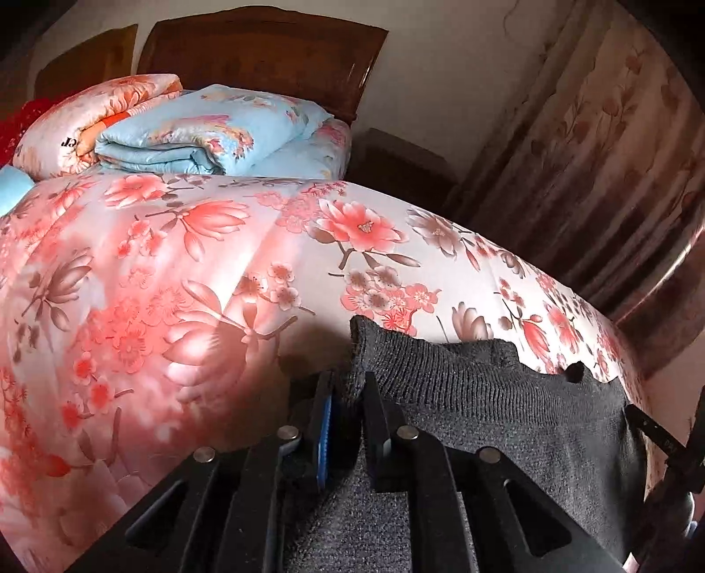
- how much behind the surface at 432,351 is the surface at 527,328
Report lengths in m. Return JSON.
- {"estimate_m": 0.089}
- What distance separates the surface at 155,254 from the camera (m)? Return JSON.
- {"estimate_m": 0.144}
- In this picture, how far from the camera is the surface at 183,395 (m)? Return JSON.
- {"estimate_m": 0.108}
